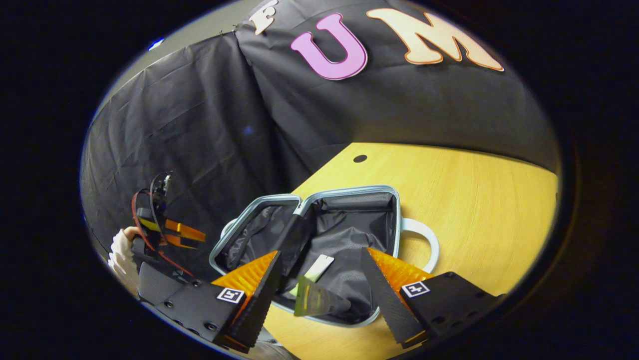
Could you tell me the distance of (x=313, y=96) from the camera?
25.14 inches

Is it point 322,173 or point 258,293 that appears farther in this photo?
point 322,173

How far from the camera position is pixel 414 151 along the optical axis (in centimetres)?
49.7

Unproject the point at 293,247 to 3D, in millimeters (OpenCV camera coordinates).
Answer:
(-52, 148, 308)

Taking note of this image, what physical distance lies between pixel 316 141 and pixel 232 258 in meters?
0.741

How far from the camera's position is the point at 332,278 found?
26.2 cm

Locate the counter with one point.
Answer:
(474, 200)

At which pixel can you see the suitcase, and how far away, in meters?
(349, 235), 0.320 meters

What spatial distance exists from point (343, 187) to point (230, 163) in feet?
2.008

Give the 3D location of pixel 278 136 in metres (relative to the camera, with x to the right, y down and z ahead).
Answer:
(-0.249, -0.336, 0.945)

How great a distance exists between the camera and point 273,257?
127 mm

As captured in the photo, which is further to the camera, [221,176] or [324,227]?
[221,176]

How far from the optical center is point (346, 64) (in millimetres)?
426

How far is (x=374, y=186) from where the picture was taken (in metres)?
0.325

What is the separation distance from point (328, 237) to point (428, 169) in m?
0.362

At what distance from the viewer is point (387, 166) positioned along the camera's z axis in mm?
500

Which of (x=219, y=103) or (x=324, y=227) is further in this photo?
(x=219, y=103)

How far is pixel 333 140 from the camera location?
0.778 meters

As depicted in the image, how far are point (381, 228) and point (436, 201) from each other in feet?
0.543
